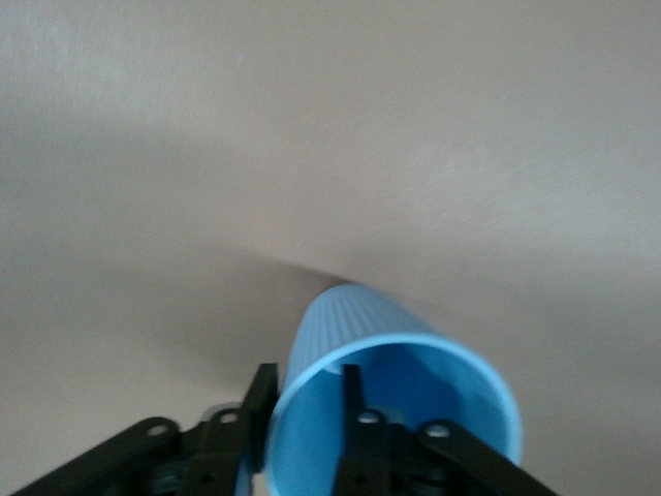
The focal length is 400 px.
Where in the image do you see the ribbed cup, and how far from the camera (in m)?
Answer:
(351,332), 0.129 m
